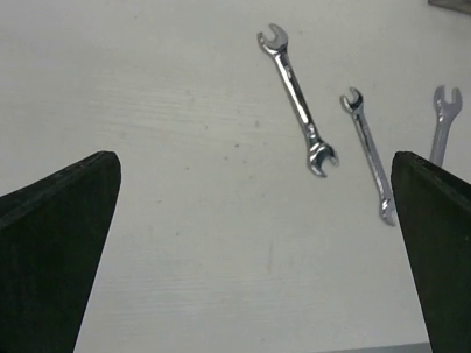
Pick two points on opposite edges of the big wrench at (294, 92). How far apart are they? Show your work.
Real size ≈ 12.5 cm
Edges: (273, 40), (322, 161)
Size in pixels = √((322 − 273)² + (161 − 40)²) = 131 px
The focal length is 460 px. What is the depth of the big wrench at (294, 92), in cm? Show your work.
Distance from the camera = focal length × real size / size in pixels = 460 × 12.5 / 131 = 43.9 cm
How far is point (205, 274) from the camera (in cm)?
38.3
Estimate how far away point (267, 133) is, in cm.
42.1
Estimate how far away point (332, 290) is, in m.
0.43
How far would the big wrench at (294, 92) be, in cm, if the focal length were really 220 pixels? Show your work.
Distance from the camera = focal length × real size / size in pixels = 220 × 12.5 / 131 = 21.0 cm
